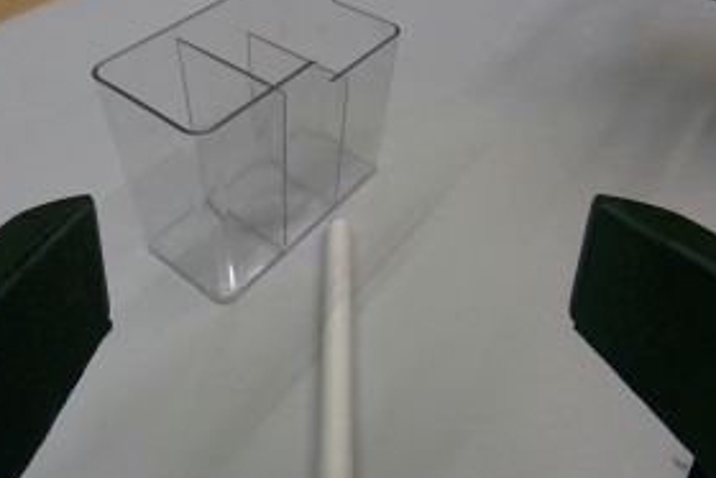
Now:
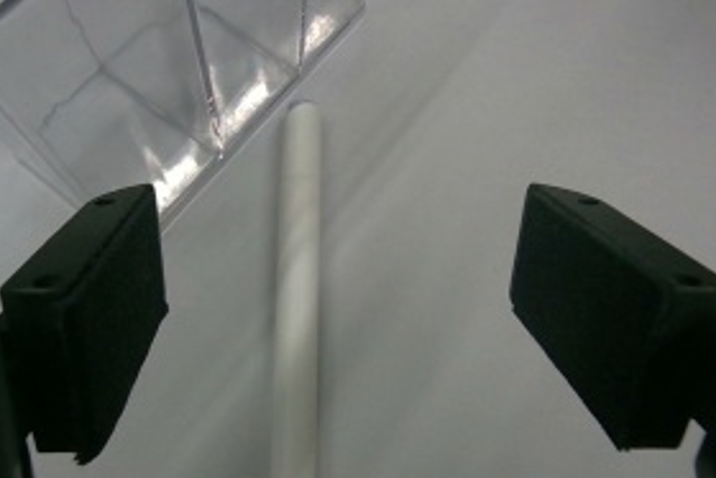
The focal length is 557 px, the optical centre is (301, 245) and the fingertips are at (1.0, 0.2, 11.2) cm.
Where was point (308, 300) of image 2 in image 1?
[345, 333]
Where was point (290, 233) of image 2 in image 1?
[332, 291]
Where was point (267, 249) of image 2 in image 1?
[315, 307]
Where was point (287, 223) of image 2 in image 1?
[330, 286]
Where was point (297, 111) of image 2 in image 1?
[335, 222]
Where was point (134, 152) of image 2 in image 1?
[224, 250]
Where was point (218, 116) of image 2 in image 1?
[285, 227]
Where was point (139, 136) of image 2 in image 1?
[228, 241]
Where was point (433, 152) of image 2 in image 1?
[427, 251]
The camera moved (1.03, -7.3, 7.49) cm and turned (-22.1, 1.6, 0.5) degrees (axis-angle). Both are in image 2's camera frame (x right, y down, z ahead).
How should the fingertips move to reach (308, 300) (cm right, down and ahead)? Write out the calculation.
In image 1: (345, 333)
Lens distortion: small
Corrected for the turn = (345, 333) rotated by (22.1, -1.6, -0.5) degrees = (330, 115)
Disparity in y = 115 - 300 = -185 px
Pixels from centre = 115 - 245 = -130 px
Depth = (focal length * move down - pixels from centre * move ahead) / disparity = (557 * (-7.3) - (-130) * 7.49) / (-185) = (-4066.1 - (-973.7)) / (-185) = -3092.4 / (-185) = 16.7 cm
Right of the camera = (x - centre x) * depth / focal length = (308 - 301) * 16.7 / 557 = 0.2 cm
Down from the camera = (y - centre y) * depth / focal length = (300 - 245) * 16.7 / 557 = 1.6 cm
From the fingertips = (right, down, depth) - fingertips = (0.2, 1.6, 16.7) - (1.0, 0.2, 11.2) = (-0.8, 1.4, 5.5) cm
Between the fingers? no
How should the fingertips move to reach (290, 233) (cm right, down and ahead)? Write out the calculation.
In image 1: (332, 291)
Lens distortion: small
Corrected for the turn = (332, 291) rotated by (22.1, -1.6, -0.5) degrees = (317, 71)
Disparity in y = 71 - 233 = -162 px
Pixels from centre = 71 - 245 = -174 px
Depth = (focal length * move down - pixels from centre * move ahead) / disparity = (557 * (-7.3) - (-174) * 7.49) / (-162) = (-4066.1 - (-1303.26)) / (-162) = -2762.84 / (-162) = 17.1 cm
Right of the camera = (x - centre x) * depth / focal length = (290 - 301) * 17.1 / 557 = -0.3 cm
Down from the camera = (y - centre y) * depth / focal length = (233 - 245) * 17.1 / 557 = -0.4 cm
From the fingertips = (right, down, depth) - fingertips = (-0.3, -0.4, 17.1) - (1.0, 0.2, 11.2) = (-1.3, -0.6, 5.9) cm
Between the fingers? no
